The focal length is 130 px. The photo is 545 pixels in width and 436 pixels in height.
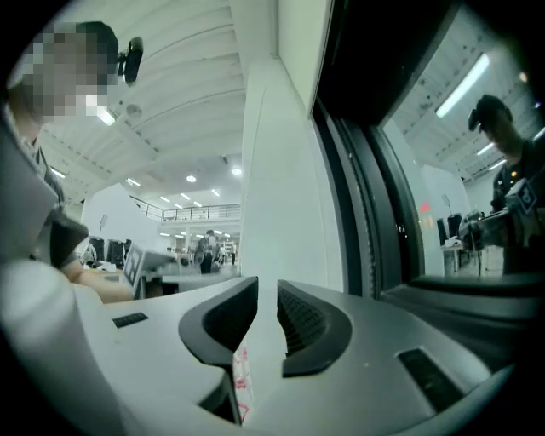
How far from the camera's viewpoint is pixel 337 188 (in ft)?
0.952

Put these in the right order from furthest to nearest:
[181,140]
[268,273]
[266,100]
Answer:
1. [181,140]
2. [266,100]
3. [268,273]

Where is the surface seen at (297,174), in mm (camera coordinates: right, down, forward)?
(76, -113, 330)

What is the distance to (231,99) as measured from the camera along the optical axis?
1.157 metres

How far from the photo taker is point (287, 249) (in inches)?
11.29

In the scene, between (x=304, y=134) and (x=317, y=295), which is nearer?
(x=317, y=295)

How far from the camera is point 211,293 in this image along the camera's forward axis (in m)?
0.068

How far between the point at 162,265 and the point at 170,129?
220.0cm

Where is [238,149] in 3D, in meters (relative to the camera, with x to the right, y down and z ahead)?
(-0.447, -0.989, 1.750)

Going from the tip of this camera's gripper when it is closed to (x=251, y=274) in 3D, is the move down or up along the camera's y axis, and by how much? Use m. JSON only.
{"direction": "down", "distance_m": 0.081}

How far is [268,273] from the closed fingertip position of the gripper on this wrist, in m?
0.188

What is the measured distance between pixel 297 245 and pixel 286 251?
0.095 feet

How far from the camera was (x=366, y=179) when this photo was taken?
244 mm

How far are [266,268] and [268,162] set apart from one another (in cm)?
27.9

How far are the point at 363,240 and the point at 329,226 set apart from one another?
83 millimetres

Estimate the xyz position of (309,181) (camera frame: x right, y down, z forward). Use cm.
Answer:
(10.6, -9.0, 32.2)

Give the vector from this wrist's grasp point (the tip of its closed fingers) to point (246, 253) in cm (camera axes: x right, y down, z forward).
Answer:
(-4.6, 3.4, 18.4)

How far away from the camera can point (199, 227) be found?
13.202 ft

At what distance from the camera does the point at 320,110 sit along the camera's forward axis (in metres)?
0.344

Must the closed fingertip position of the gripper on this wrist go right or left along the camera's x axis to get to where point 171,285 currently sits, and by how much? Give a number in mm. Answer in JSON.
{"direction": "left", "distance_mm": 108}

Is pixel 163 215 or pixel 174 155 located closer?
pixel 174 155

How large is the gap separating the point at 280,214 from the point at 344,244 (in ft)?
0.544

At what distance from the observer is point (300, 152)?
347 millimetres

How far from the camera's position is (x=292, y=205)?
311 mm

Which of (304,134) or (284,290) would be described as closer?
(284,290)

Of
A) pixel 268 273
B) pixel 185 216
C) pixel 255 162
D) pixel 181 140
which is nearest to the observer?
pixel 268 273

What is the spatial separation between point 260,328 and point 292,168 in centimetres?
41.5
